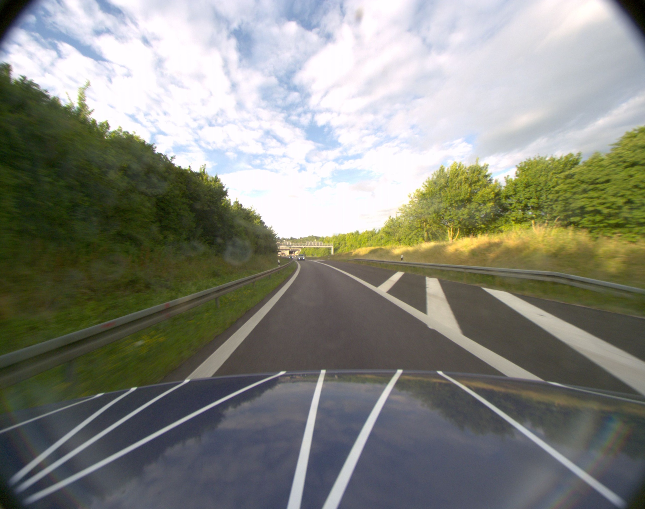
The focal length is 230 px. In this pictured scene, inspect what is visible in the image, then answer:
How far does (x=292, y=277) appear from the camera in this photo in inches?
686

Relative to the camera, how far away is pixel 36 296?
5.12 meters

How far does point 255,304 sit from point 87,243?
6128 millimetres

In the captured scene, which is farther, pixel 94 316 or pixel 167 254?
pixel 167 254

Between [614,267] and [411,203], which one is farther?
[411,203]

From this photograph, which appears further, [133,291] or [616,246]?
[616,246]

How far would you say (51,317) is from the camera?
491cm

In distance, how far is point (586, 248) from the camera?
10.4 m

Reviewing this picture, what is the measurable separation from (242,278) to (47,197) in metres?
9.70

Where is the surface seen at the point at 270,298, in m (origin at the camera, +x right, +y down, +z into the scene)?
(-2.15, 1.66, 9.17)

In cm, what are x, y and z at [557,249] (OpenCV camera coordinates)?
(1204, -38, 1169)

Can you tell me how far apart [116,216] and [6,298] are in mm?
6114

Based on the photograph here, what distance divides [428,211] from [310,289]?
1841 centimetres

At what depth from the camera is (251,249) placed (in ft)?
88.2

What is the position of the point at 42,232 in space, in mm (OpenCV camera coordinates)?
(-8474, -728, 6816)

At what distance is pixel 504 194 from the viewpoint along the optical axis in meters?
21.7

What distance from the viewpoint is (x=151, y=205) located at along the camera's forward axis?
11472 mm

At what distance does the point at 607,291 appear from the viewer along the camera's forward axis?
18.4 feet

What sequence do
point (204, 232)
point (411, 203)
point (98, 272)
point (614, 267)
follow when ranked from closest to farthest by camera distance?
point (98, 272) < point (614, 267) < point (204, 232) < point (411, 203)

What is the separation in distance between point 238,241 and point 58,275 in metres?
13.6

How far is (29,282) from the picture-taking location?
16.8ft

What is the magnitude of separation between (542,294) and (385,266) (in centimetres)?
1407

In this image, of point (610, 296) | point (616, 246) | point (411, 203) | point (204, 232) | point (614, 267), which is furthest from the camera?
point (411, 203)
